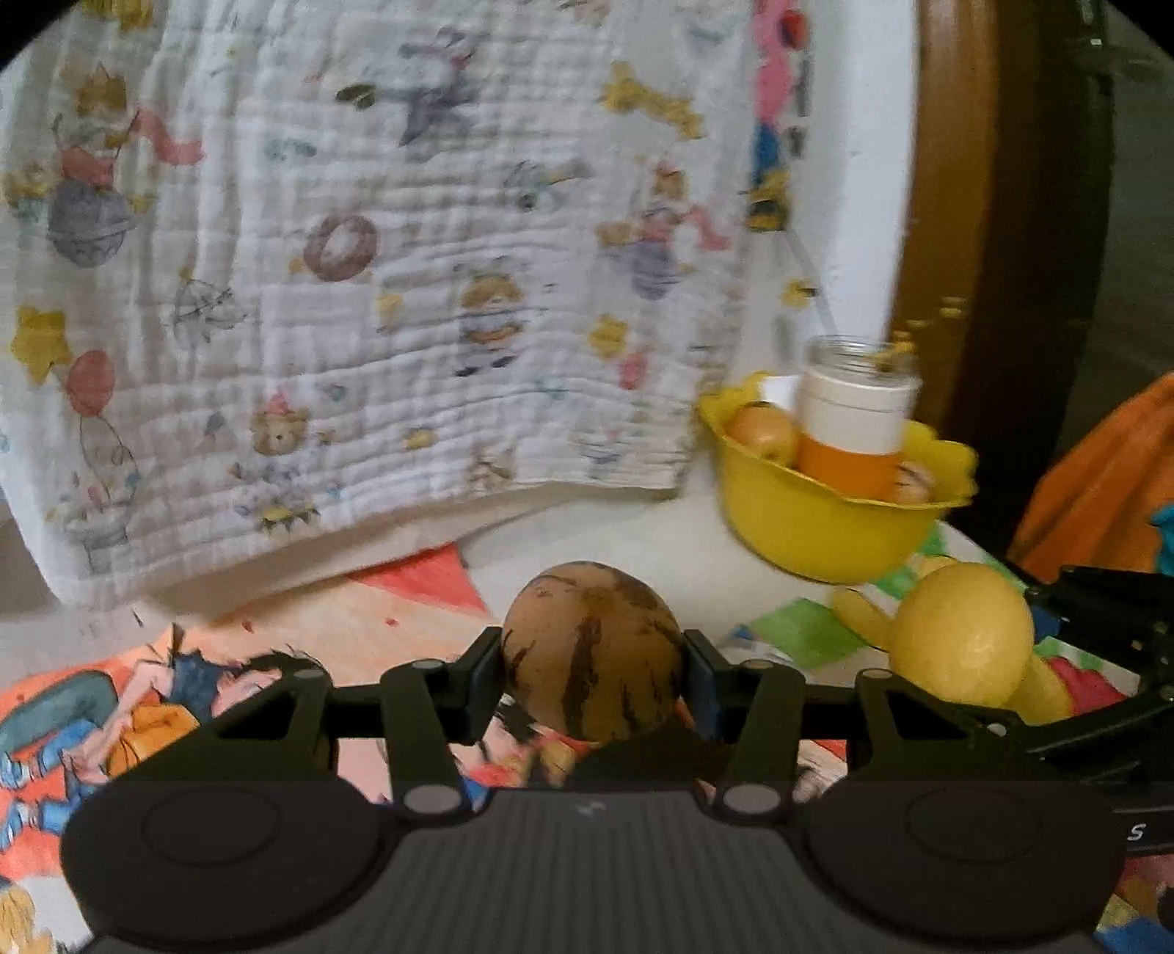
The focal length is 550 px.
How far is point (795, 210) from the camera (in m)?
0.40
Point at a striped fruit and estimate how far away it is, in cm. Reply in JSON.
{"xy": [588, 643], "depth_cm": 13.1}
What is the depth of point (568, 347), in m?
0.31
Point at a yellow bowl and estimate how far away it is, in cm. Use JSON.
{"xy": [821, 534], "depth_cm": 33.9}
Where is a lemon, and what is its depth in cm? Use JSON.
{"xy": [963, 627], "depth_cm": 14.1}
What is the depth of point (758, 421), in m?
0.37
